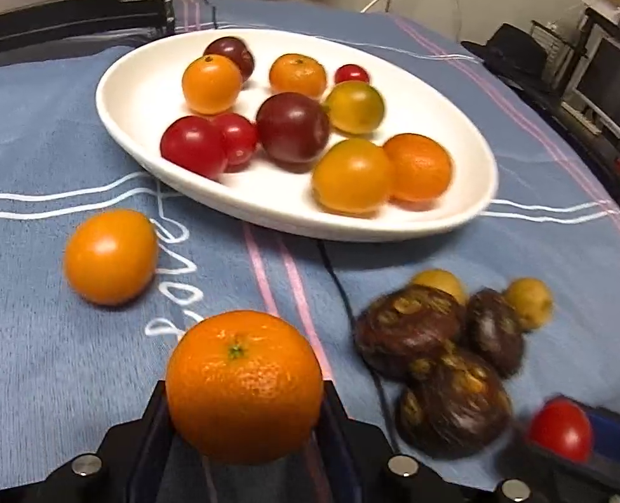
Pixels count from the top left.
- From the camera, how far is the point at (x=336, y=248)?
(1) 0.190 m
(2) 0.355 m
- (1)
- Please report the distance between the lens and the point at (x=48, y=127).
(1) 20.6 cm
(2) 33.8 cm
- (1)
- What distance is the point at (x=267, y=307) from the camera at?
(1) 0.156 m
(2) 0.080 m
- (1)
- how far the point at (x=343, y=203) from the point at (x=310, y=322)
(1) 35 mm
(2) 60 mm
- (2)
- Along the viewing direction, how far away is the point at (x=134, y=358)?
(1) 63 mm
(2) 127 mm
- (2)
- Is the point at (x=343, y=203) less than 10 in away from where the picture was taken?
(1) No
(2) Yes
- (2)
